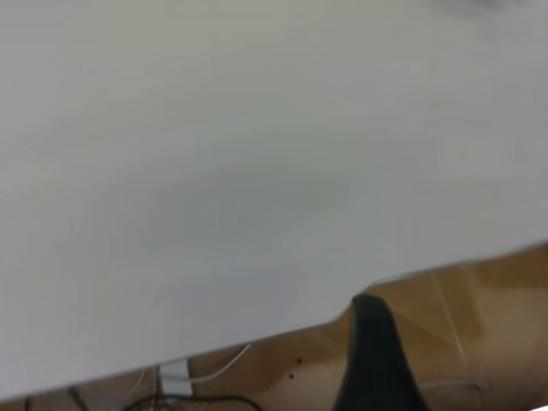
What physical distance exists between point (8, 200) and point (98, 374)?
167mm

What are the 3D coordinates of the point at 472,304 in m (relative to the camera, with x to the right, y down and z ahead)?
(0.429, 0.207, 1.180)

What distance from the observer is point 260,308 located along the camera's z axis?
42.0 centimetres

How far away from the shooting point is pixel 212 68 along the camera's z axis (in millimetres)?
492

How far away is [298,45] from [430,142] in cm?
15.4

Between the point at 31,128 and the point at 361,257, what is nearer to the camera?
the point at 361,257

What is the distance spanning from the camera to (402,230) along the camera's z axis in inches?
17.42

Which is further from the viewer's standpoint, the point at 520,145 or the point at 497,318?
the point at 497,318

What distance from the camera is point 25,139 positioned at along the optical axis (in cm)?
46.6

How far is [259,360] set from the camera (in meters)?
1.170

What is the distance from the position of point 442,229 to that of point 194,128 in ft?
0.765

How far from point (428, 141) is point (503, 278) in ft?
2.784

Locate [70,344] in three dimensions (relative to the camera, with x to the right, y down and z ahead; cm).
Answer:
(-16.2, 10.3, 41.0)

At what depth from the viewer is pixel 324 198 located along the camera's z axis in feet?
1.480

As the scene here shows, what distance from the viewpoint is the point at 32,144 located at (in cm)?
46.4

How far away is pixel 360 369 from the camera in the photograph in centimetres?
9.2

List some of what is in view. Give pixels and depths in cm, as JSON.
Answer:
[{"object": "white plug", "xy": [176, 377], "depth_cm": 116.2}]

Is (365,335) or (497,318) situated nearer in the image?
(365,335)
